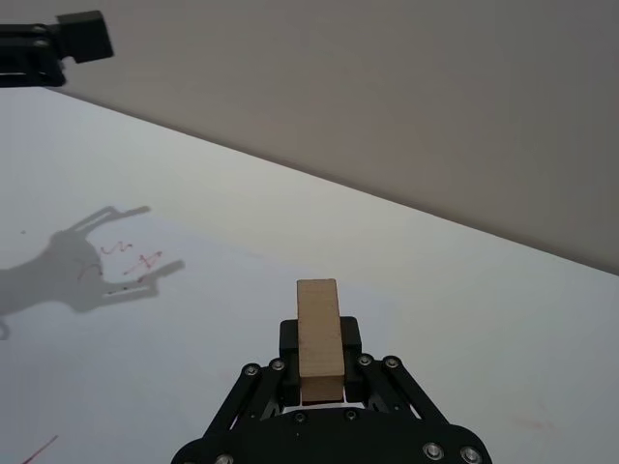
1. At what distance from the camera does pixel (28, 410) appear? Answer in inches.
9.0
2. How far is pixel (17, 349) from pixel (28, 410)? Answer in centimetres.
4.4
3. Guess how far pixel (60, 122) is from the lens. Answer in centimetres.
40.8
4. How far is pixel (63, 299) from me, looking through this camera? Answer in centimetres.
27.5
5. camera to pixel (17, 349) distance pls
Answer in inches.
9.9
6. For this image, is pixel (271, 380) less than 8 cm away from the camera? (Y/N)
N
